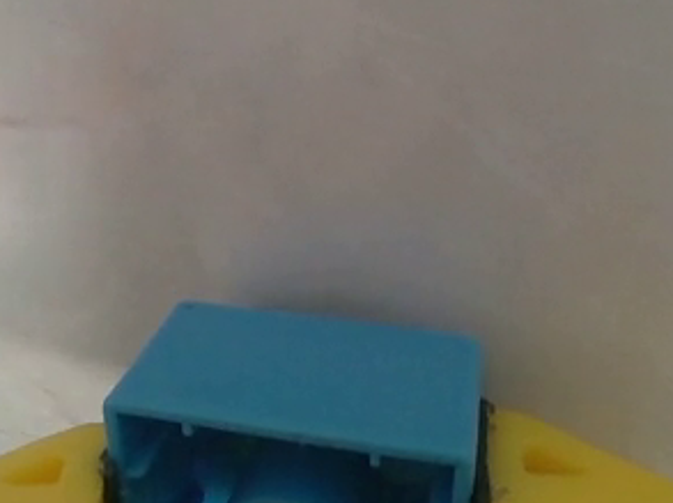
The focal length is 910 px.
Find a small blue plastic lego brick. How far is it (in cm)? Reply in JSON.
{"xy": [295, 451], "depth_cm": 8.1}
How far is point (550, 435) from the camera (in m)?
0.08
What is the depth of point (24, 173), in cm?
10.6
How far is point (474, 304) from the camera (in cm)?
9.4
